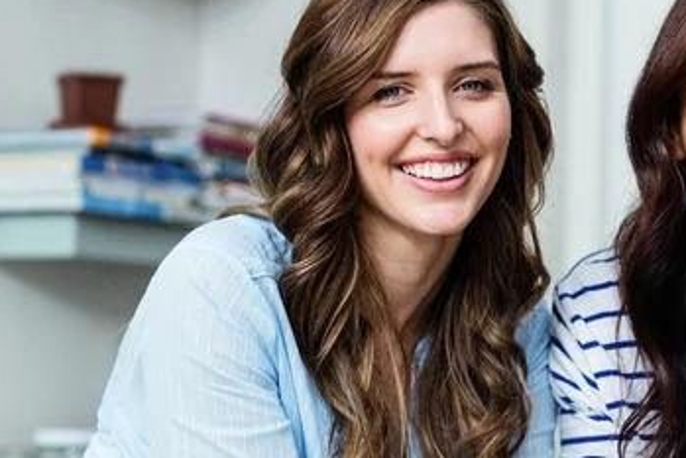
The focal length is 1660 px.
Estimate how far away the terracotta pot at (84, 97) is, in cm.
243.0
